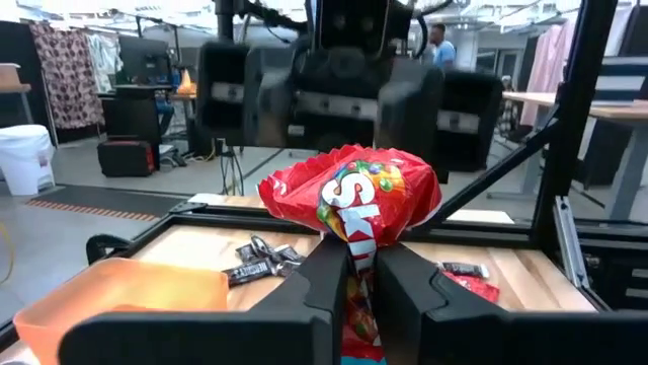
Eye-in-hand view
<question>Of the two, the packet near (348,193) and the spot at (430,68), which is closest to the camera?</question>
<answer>Measured from the camera, the closer of the packet near (348,193) and the spot at (430,68) is the packet near (348,193).</answer>
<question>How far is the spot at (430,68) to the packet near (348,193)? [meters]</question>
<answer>A string stretched from the spot at (430,68) to the packet near (348,193) would measure 0.12 meters.</answer>
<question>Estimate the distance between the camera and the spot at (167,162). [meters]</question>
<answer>The spot at (167,162) sits 4.36 meters from the camera.</answer>
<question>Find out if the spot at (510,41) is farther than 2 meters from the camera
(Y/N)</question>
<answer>Y.</answer>
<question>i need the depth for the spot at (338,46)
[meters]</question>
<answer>The range from the camera to the spot at (338,46) is 0.21 meters.</answer>
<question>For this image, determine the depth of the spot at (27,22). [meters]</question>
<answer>The camera sees the spot at (27,22) at a depth of 3.89 meters.</answer>
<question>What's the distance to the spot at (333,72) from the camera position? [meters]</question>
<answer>The depth at the spot at (333,72) is 0.20 meters.</answer>
